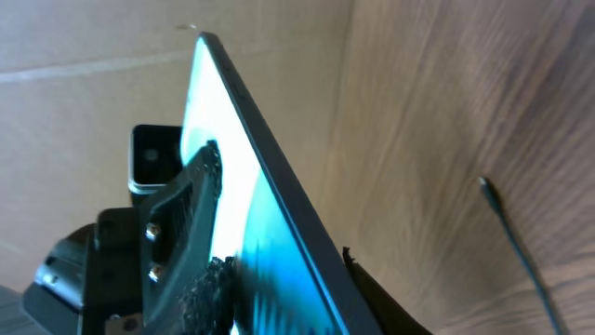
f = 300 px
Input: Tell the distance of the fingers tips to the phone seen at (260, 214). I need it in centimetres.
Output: 3 centimetres
